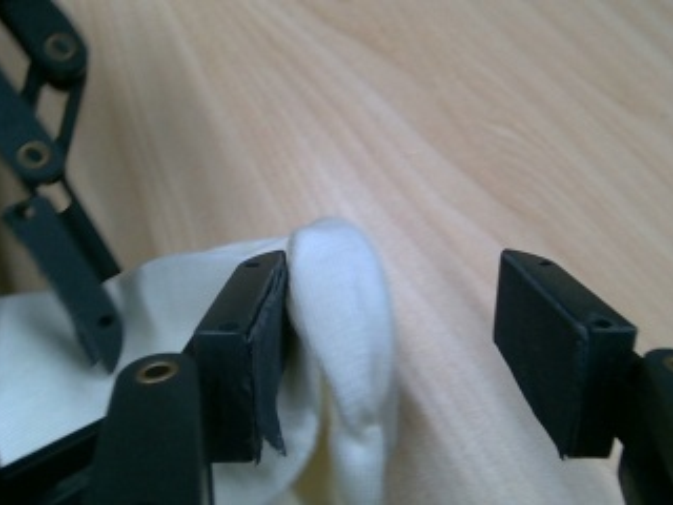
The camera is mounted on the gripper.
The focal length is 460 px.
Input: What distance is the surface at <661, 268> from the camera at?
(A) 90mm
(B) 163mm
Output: B
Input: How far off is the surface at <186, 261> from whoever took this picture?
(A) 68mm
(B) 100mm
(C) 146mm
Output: B
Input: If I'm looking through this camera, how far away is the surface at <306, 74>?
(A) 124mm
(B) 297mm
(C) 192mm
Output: C
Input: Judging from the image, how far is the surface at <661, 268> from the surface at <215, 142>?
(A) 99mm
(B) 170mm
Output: B
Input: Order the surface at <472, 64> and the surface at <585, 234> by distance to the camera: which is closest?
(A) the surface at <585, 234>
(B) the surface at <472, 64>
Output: A
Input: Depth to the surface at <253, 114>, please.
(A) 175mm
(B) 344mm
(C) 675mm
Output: A
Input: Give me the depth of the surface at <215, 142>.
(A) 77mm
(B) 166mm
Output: B
